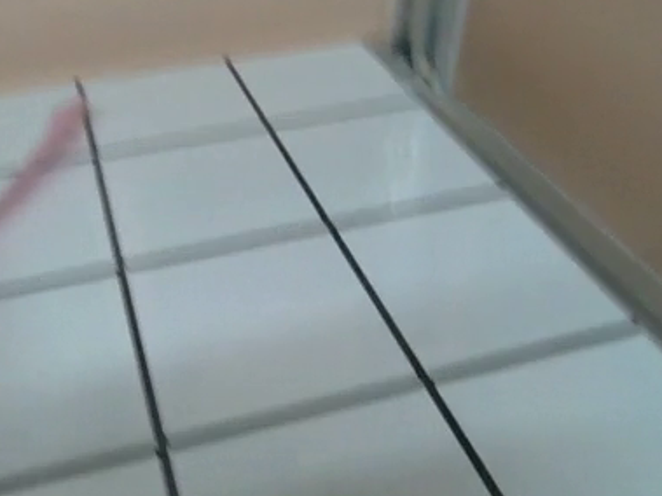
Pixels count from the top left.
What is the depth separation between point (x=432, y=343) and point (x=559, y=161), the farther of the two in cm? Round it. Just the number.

15

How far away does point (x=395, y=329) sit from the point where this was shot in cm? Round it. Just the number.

28

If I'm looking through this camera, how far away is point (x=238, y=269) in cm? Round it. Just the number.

31

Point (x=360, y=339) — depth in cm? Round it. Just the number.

28

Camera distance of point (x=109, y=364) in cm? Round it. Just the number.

26

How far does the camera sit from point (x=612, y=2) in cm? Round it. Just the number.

38

